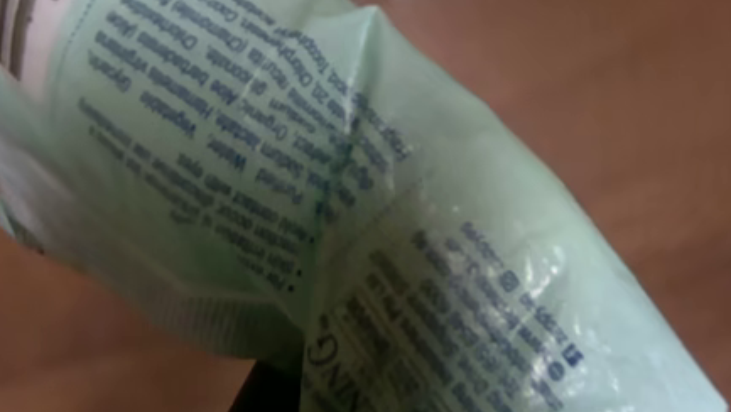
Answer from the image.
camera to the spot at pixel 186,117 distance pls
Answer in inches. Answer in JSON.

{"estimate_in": 3}

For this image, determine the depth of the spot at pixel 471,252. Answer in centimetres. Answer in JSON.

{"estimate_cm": 6}

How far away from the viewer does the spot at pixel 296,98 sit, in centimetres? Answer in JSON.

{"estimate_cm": 7}

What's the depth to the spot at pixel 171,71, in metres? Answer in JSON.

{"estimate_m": 0.07}

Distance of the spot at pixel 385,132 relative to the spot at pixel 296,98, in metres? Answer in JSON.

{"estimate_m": 0.01}

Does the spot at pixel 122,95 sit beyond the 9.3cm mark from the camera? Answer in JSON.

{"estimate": false}

